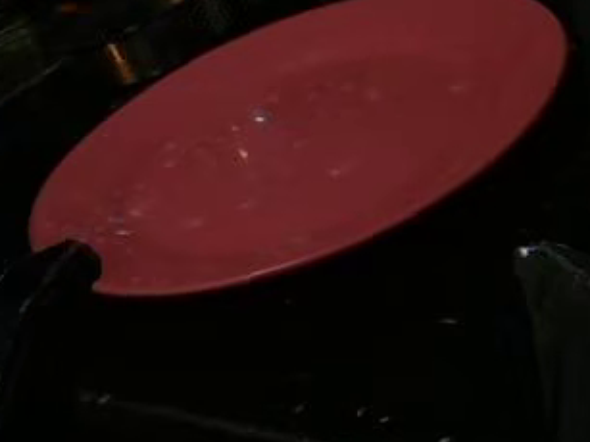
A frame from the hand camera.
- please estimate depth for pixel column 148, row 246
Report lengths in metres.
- About 0.269 metres from the camera.
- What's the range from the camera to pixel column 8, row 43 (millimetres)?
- Pixel column 8, row 43 sits about 578 millimetres away.
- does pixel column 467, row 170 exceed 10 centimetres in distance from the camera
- yes
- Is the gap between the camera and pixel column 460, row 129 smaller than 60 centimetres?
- yes
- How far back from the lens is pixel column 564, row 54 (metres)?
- Depth: 0.250 metres.
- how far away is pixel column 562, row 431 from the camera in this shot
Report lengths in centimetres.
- Around 9.3 centimetres.
